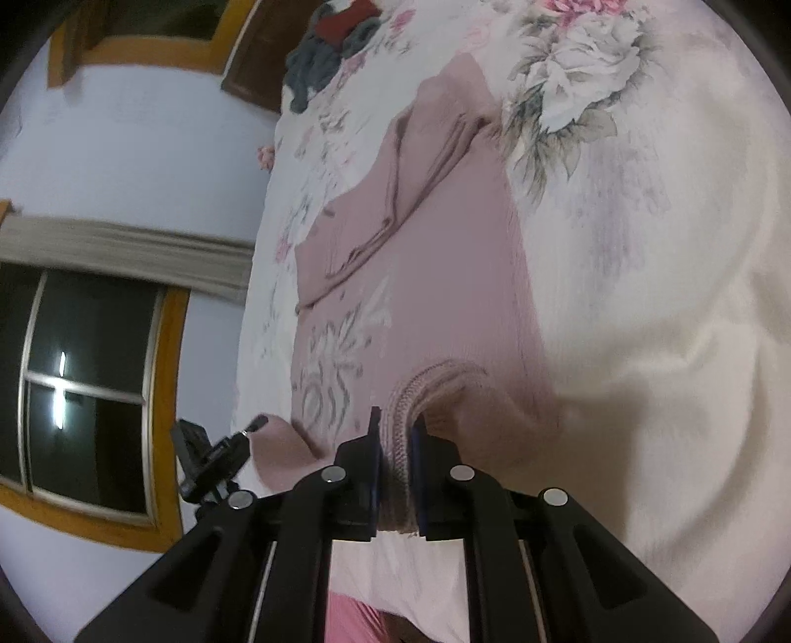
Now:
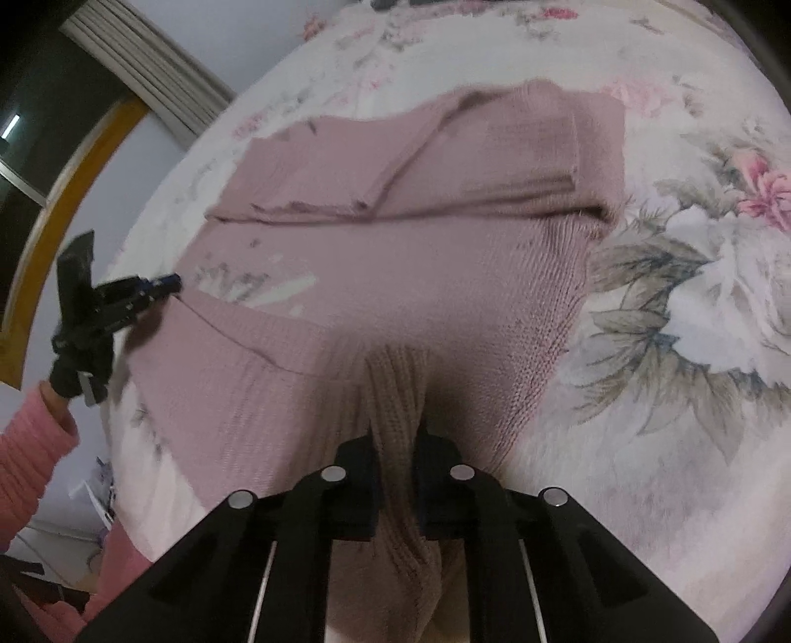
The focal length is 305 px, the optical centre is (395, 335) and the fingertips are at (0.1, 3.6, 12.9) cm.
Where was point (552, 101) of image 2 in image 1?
[435, 88]
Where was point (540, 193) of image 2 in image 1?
[456, 140]
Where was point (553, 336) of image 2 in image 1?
[504, 192]
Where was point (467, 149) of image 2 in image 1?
[416, 152]
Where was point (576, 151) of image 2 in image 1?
[458, 103]
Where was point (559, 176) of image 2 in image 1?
[455, 123]
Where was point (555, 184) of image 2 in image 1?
[458, 128]
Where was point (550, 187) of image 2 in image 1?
[457, 132]
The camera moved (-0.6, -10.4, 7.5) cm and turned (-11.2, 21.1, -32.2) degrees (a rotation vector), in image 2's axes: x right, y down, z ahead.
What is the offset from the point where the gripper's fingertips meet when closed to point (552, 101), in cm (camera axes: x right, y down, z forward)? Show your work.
In image 1: (435, 88)
Lens distortion: too large to triangulate
Depth ≈ 16.5 cm
Right of the camera ≈ 12.7 cm
Down from the camera ≈ -18.8 cm
Offset = (right, down, depth) - fingertips = (12.7, -18.8, 16.5) - (0.1, 3.6, 12.9) = (12.6, -22.4, 3.6) cm
Between the fingers? no
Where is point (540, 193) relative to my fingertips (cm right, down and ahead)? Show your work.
In image 1: (456, 140)
Lens distortion: too large to triangulate
Depth ≈ 14.2 cm
Right of the camera ≈ 8.0 cm
Down from the camera ≈ -7.8 cm
Offset = (right, down, depth) - fingertips = (8.0, -7.8, 14.2) - (0.1, 3.6, 12.9) = (7.9, -11.4, 1.3) cm
Between the fingers? no
